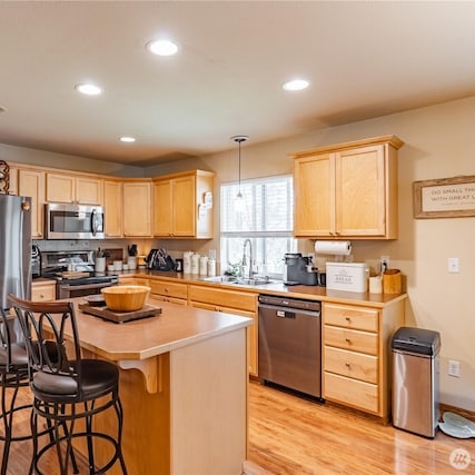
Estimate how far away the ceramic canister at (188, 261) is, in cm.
494.7
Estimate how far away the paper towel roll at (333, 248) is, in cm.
346.2
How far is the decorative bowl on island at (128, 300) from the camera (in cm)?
213.5
